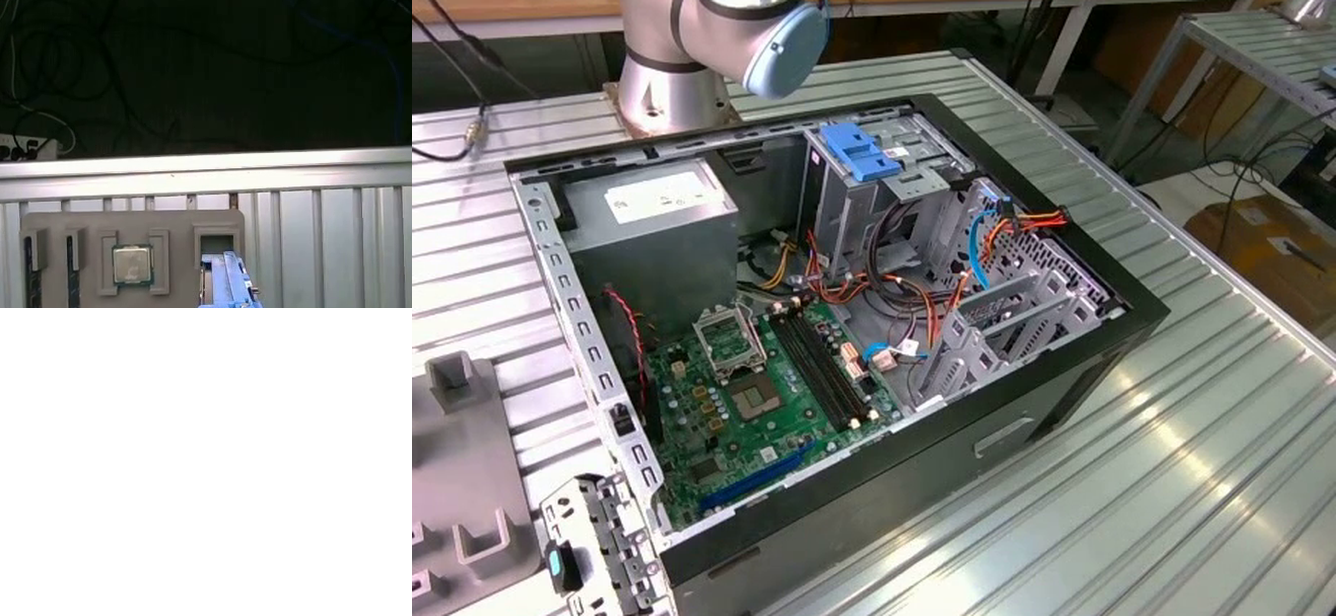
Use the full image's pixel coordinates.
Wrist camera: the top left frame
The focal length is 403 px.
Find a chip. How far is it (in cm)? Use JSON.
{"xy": [130, 265], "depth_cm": 36.3}
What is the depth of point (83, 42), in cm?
120.2
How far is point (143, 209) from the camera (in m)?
0.38
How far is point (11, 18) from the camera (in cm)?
120.4
